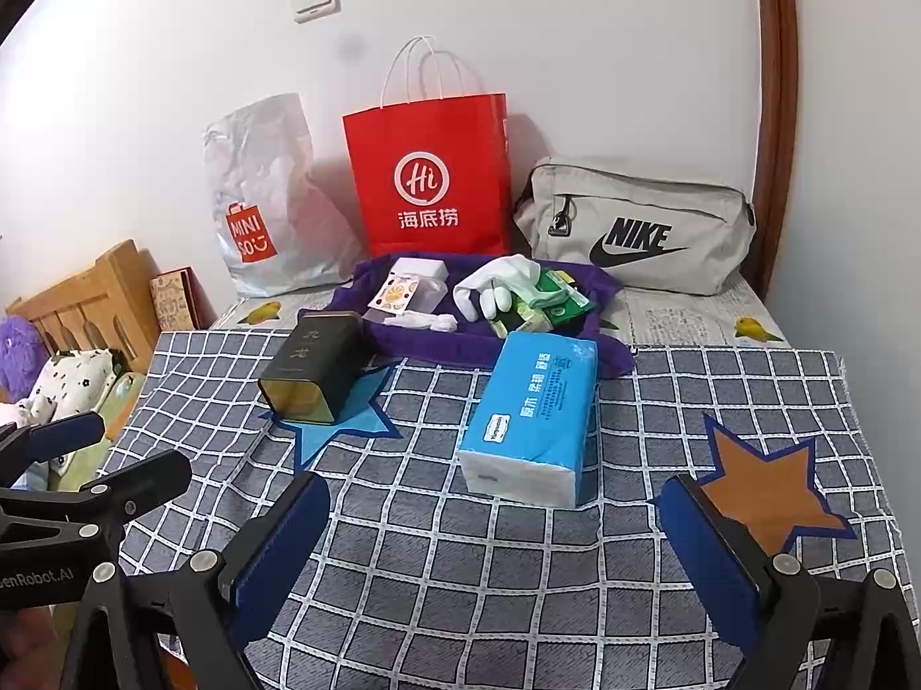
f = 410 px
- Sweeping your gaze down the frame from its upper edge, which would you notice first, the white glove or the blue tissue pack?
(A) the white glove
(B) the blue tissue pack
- (A)
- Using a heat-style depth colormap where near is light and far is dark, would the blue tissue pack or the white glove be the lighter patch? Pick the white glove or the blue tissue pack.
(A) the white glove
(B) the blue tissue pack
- (B)
